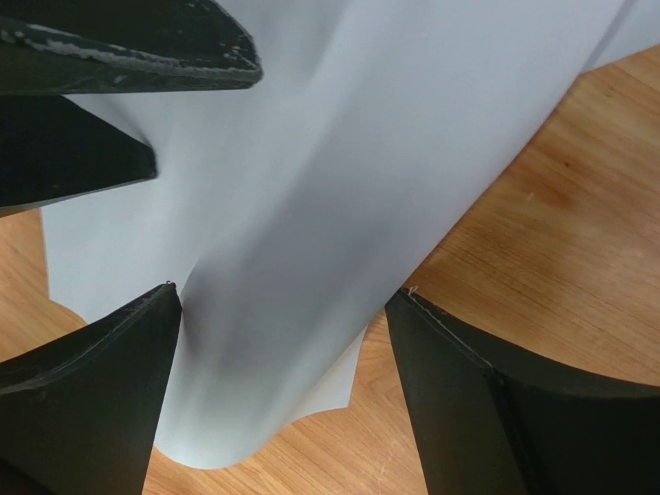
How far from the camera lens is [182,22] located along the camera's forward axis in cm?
9.4

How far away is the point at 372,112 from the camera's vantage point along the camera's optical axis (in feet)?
0.45

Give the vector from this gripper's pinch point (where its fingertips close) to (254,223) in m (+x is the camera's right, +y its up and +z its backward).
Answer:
(-0.012, 0.025, -0.011)

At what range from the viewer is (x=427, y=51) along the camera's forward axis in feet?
0.41

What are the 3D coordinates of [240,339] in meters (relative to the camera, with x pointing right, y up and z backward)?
(-0.033, -0.034, -0.162)

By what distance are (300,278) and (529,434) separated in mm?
98

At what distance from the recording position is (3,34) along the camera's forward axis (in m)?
0.06

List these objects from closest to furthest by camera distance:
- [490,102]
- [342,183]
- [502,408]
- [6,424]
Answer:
[6,424] → [502,408] → [490,102] → [342,183]

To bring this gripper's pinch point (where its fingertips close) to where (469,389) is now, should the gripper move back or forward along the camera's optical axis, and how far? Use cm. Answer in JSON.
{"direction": "back", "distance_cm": 5.8}

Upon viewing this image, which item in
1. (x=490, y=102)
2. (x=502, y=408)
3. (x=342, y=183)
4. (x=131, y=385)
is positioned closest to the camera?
(x=502, y=408)

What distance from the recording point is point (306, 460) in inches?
7.53

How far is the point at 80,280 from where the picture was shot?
206 millimetres

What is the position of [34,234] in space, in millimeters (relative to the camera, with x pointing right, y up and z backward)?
(-148, 6, -207)

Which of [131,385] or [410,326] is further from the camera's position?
[410,326]

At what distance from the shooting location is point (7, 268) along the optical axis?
224 mm

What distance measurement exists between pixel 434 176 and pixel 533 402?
0.08 metres

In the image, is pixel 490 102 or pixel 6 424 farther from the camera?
pixel 490 102

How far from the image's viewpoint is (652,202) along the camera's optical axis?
0.398ft

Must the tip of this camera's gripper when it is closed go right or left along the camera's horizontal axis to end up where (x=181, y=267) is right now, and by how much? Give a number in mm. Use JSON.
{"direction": "left", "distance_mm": 47}

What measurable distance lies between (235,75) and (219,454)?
0.15 metres

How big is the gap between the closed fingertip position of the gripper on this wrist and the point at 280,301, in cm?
1.1

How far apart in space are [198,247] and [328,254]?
5.7 cm

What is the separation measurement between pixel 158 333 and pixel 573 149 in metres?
0.12

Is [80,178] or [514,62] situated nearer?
[514,62]

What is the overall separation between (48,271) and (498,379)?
218 millimetres

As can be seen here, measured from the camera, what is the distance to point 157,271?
18.7cm

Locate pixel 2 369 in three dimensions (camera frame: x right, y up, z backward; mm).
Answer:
(-60, -23, -76)
